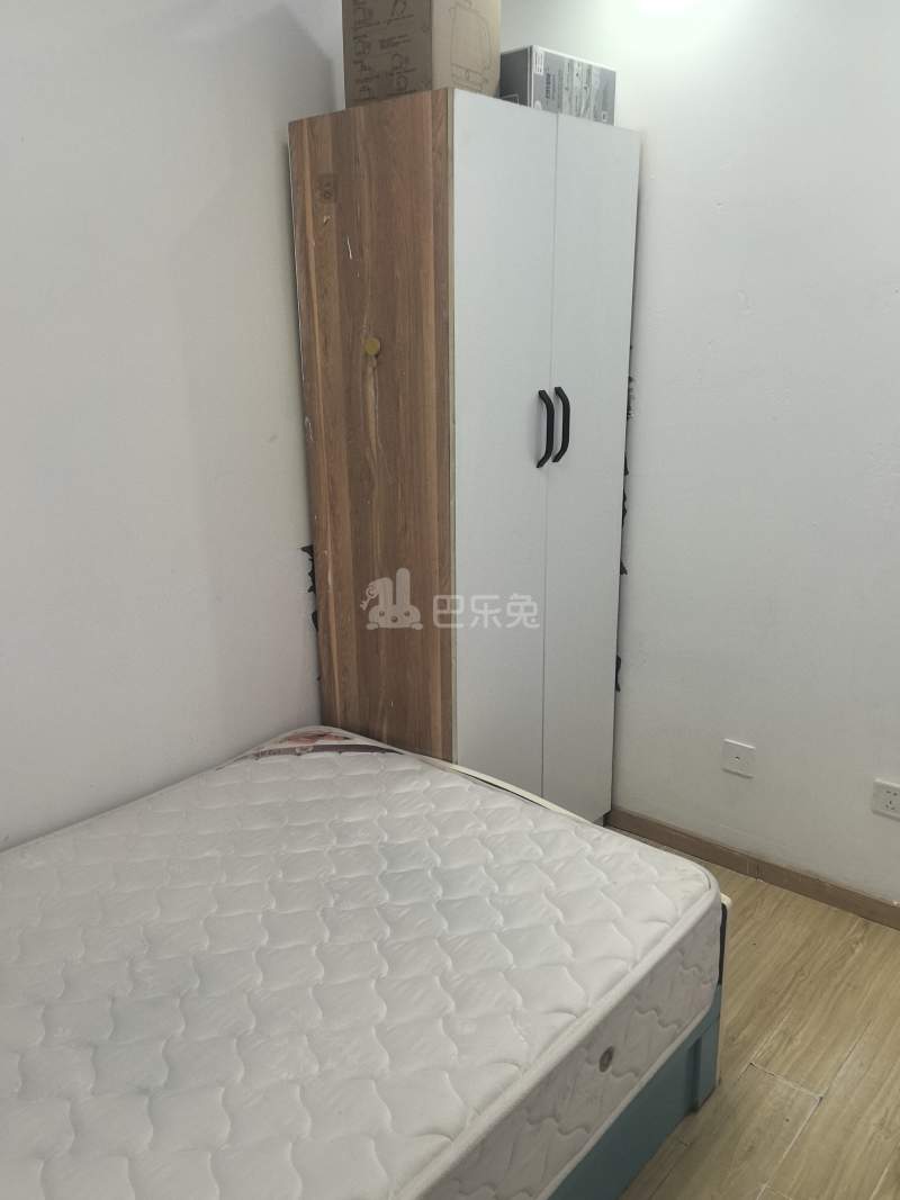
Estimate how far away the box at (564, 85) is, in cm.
217.4
